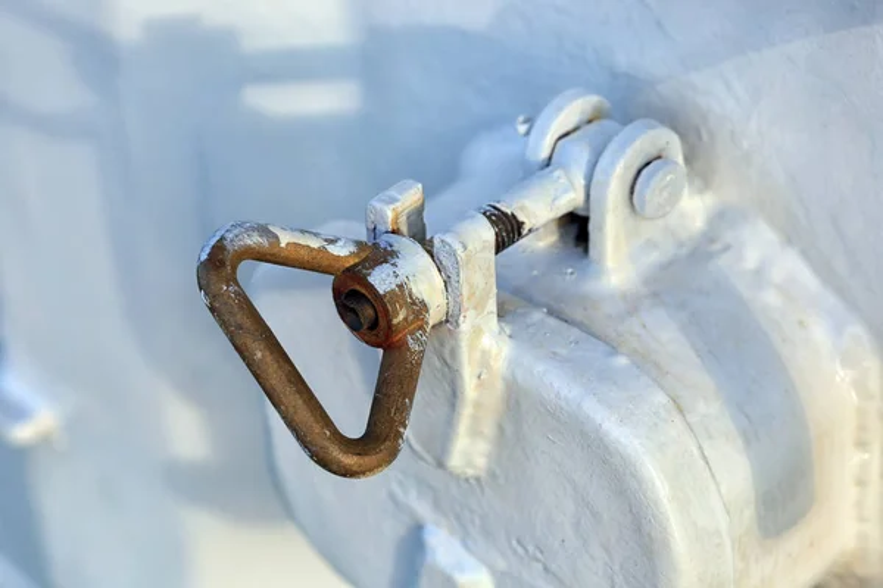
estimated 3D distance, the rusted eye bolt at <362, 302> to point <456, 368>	76 mm
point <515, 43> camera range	908 mm
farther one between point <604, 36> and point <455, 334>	Point <604, 36>
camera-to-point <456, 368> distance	748 mm
